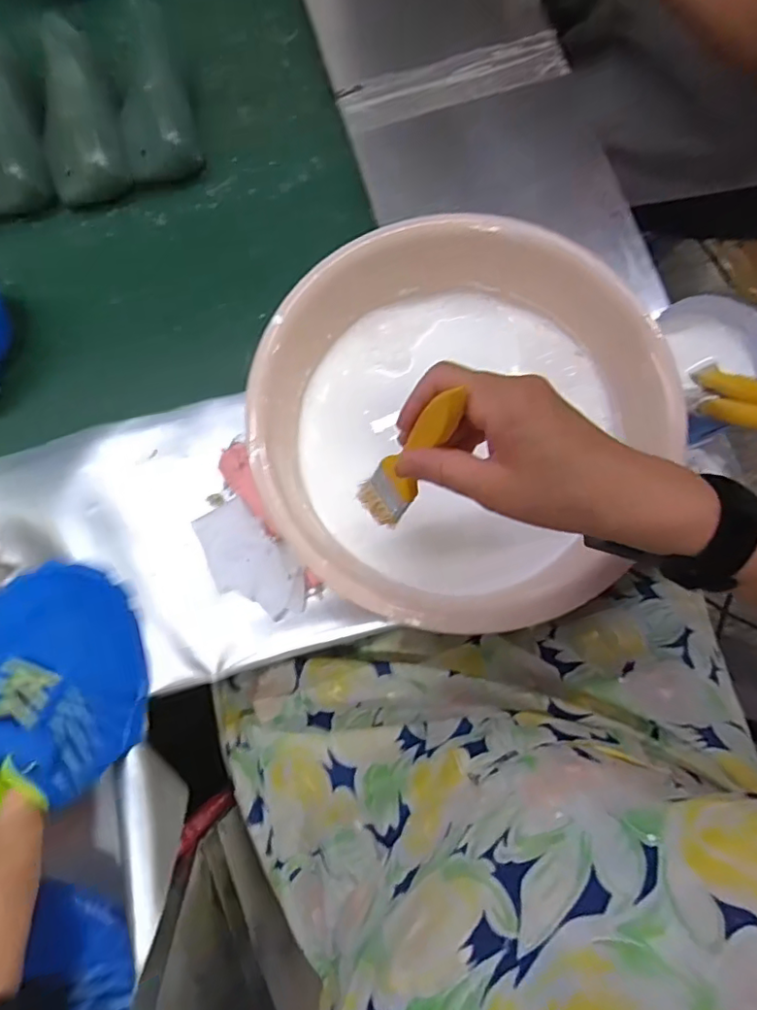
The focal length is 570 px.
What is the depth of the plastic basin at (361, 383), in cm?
44.7
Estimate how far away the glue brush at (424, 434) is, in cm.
36.0
